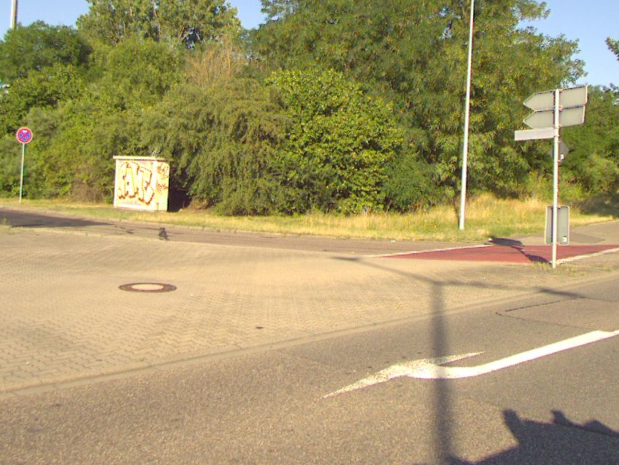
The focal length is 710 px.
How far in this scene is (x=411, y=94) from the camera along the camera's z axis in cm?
3179

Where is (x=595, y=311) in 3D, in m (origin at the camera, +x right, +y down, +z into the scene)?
(3.53, 0.92, 9.29)

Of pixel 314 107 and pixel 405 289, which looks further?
pixel 314 107

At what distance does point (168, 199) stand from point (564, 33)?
22.6 m

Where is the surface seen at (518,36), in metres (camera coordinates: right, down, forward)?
(11.30, -10.29, 39.22)

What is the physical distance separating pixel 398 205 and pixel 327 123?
529 cm

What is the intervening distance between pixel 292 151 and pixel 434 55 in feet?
26.4

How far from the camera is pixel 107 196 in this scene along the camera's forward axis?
3042 centimetres

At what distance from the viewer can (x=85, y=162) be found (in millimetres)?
29196

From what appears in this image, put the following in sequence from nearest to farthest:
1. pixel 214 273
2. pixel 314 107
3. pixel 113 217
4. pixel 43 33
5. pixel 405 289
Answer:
pixel 405 289 → pixel 214 273 → pixel 113 217 → pixel 314 107 → pixel 43 33

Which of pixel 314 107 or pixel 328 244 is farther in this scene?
pixel 314 107

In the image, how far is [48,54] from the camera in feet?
130

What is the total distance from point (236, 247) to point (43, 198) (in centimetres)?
1846

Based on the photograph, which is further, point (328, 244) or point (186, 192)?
point (186, 192)

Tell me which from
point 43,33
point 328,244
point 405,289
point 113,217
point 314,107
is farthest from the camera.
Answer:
point 43,33

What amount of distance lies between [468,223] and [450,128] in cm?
901

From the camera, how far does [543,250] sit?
18.3 m

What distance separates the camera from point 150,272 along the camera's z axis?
10.8m

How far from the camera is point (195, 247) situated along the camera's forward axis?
14.6 meters

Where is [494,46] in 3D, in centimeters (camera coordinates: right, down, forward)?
(828, -804, 3234)

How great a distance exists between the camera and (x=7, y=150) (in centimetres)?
3360

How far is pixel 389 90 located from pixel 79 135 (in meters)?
14.2

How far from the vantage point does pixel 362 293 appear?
31.6ft
